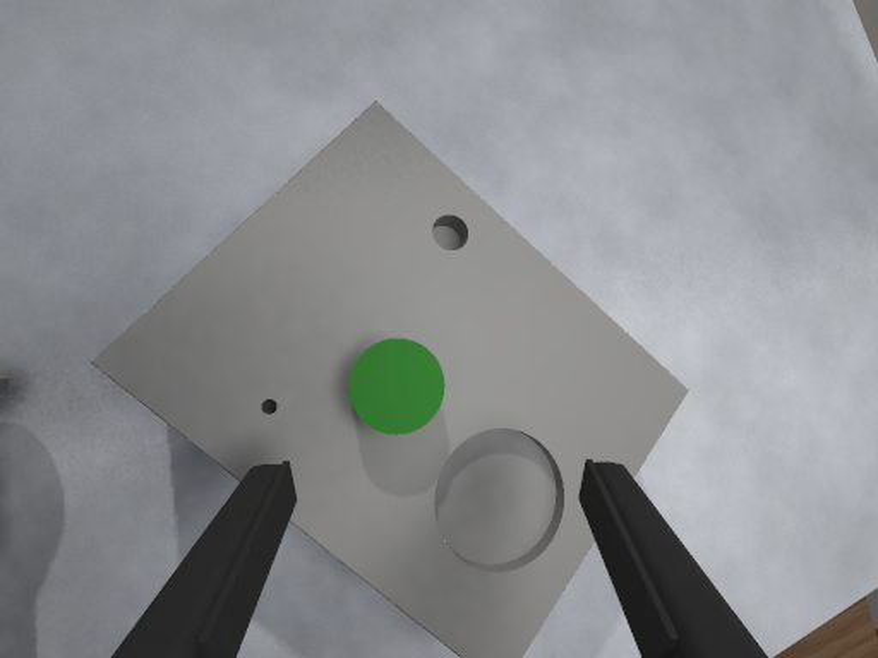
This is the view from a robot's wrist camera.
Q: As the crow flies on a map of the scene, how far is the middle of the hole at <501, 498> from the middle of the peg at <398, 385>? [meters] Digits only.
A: 0.049
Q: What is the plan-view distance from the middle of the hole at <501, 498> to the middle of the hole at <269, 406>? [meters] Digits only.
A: 0.075
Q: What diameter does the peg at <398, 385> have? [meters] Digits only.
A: 0.026
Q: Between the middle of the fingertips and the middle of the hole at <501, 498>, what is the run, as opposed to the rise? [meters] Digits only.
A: 0.030
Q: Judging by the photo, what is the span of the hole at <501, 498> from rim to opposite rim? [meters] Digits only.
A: 0.043
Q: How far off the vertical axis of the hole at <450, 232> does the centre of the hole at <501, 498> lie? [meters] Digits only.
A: 0.086
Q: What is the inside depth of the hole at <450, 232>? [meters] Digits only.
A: 0.010
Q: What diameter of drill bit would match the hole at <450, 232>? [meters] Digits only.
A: 0.012
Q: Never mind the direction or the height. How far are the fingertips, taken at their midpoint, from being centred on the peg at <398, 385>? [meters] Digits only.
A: 0.022
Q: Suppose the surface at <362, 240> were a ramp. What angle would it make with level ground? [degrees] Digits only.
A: 0
